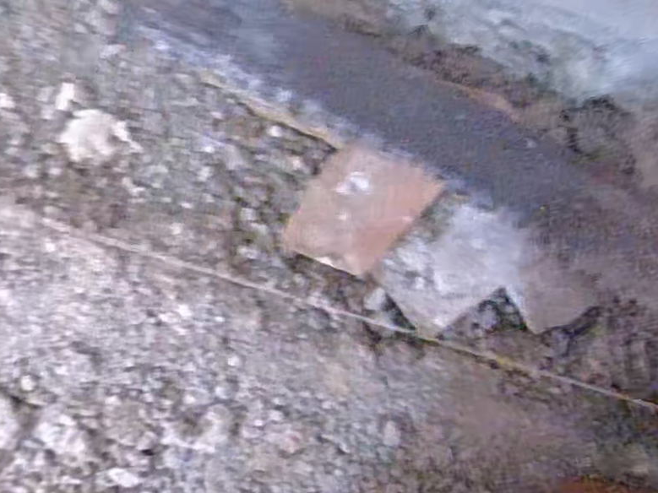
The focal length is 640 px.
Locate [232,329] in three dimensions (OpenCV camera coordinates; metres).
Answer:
(-0.063, 0.054, 0.415)

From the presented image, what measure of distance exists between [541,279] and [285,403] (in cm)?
19.5

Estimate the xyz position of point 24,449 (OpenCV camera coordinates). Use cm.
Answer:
(-20.7, 13.8, 42.6)

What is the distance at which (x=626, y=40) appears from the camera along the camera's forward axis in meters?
0.394

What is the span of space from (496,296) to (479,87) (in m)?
0.145

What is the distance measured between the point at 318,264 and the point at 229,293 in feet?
0.211

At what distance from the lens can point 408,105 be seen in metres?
0.423

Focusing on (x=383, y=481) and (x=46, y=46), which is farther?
(x=383, y=481)

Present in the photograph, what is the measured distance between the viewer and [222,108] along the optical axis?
1.383ft

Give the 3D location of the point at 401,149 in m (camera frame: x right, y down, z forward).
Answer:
(0.047, -0.063, 0.416)

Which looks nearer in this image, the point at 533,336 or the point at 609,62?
the point at 609,62

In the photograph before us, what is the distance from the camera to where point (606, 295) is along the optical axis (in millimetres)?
447

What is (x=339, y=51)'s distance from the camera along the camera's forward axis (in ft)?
1.348

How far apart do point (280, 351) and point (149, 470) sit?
0.131 metres

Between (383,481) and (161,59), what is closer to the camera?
(161,59)

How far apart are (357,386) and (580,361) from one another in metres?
0.164

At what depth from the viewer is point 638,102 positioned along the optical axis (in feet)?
1.430

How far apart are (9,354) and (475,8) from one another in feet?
1.215

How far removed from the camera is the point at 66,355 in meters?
0.410

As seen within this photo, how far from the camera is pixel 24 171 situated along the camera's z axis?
1.312 feet

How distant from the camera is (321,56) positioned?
0.405m
